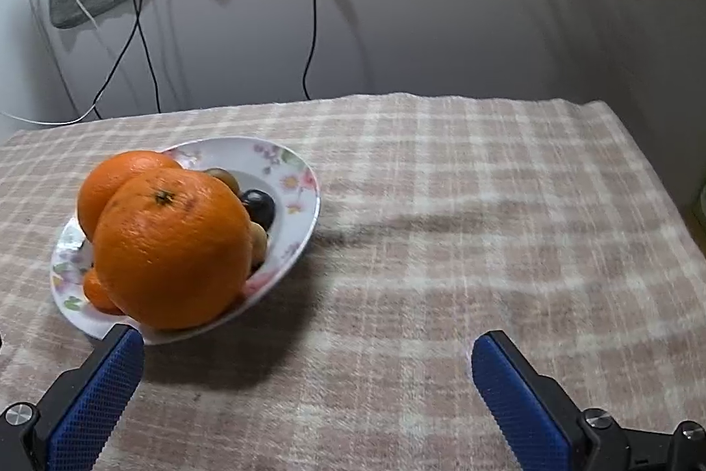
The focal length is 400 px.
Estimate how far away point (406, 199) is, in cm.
26.5
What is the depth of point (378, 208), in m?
0.263
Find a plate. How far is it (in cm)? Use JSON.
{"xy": [260, 164], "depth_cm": 27.9}
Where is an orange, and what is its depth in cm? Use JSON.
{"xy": [173, 234], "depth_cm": 14.9}
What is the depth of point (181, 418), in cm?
16.9
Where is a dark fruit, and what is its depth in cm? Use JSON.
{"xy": [260, 208], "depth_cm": 24.6}
